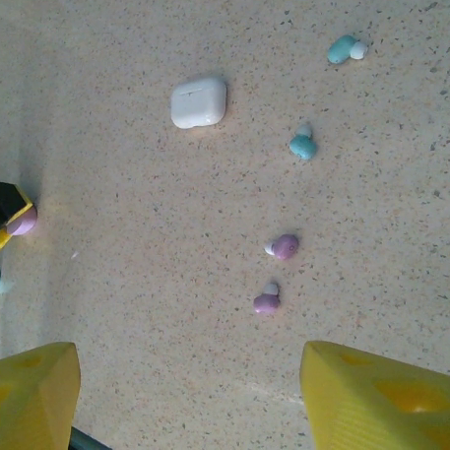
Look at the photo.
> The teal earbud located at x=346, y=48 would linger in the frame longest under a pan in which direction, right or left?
right
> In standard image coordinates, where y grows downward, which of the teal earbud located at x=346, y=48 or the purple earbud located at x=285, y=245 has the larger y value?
the purple earbud
